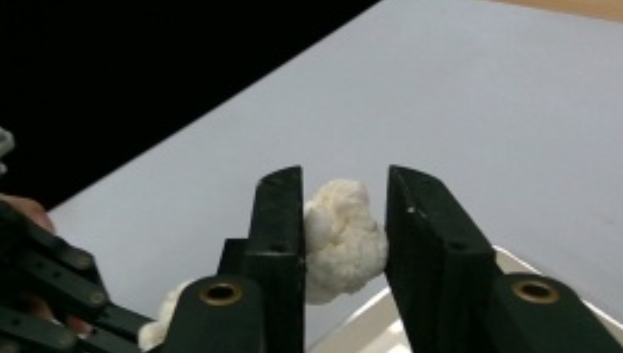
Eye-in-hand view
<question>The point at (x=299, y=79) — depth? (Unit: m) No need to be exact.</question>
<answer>That's 0.53 m.</answer>
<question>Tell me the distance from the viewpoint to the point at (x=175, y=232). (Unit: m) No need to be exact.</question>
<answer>Estimated at 0.41 m.</answer>
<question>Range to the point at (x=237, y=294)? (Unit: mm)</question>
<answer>Maybe 67 mm.</answer>
